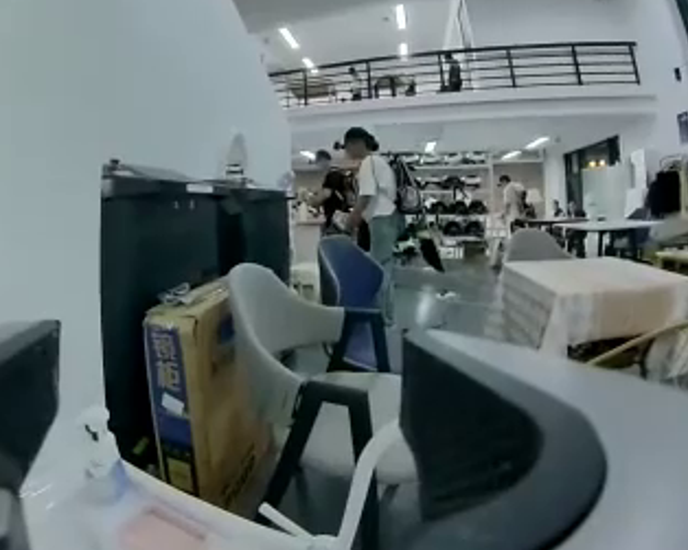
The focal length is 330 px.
<question>What's the camera's distance to pixel <500, 27>? Report lengths in meters. Answer in a sentence.</question>
<answer>I'd estimate 4.60 m.</answer>
<question>What's the camera's distance to pixel <261, 207>? Report lengths in meters. Answer in a sentence.</question>
<answer>I'd estimate 1.63 m.</answer>
<question>What's the camera's distance to pixel <180, 426>? Report lengths in meters. Answer in a sentence.</question>
<answer>I'd estimate 0.81 m.</answer>
<question>What's the camera's distance to pixel <69, 410>? Report lengths in meters. Answer in a sentence.</question>
<answer>I'd estimate 0.45 m.</answer>
<question>What's the camera's distance to pixel <360, 20>? Report lengths in meters. Answer in a sentence.</question>
<answer>I'd estimate 5.09 m.</answer>
